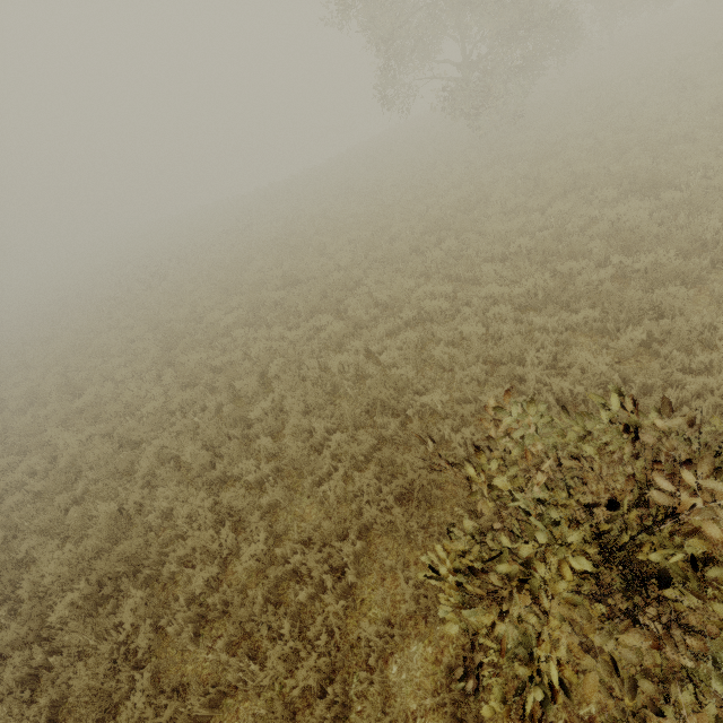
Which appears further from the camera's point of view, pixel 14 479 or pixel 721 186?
pixel 14 479

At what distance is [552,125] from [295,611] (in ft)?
63.6

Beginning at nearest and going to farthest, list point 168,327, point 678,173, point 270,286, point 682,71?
point 678,173 → point 270,286 → point 168,327 → point 682,71

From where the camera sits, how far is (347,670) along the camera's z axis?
4035 millimetres

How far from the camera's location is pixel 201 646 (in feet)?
15.5

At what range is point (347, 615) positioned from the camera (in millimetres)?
4461

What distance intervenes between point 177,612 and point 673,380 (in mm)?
7407

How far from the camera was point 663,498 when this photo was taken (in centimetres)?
183

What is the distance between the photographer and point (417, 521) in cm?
479

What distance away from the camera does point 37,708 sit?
4652 mm

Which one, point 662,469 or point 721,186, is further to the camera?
point 721,186

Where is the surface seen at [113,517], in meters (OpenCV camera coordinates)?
(-4.42, 2.79, 6.45)

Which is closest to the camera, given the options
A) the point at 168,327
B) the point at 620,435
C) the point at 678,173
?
the point at 620,435

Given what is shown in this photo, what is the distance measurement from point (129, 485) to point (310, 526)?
474 cm

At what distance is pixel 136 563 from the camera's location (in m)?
5.91

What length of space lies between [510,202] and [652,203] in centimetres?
367

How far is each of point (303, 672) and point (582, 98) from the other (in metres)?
22.8

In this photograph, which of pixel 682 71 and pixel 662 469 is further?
pixel 682 71

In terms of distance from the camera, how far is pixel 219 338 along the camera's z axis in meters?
11.8

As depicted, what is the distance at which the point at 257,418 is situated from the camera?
7863 mm

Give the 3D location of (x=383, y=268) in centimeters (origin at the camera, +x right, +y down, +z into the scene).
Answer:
(73, -308, 1194)

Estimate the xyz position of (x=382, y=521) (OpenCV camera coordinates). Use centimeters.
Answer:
(27, 205, 463)

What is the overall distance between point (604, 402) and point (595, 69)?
29900mm
